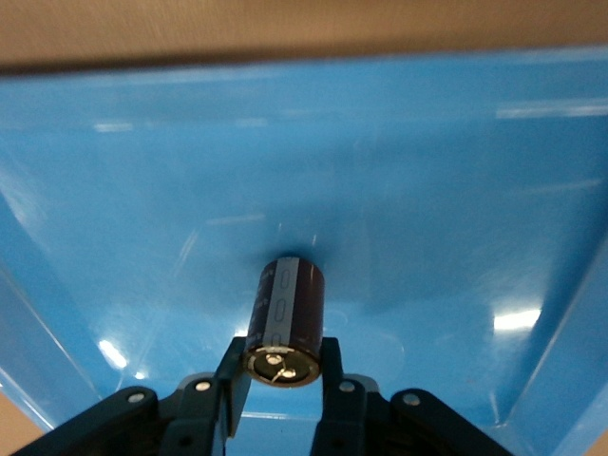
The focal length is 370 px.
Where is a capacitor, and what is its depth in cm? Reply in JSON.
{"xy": [281, 356], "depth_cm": 13.3}
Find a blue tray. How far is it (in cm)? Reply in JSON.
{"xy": [440, 180], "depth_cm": 14.0}
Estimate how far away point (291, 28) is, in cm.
11.4
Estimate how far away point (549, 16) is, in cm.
10.7
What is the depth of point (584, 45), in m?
0.11
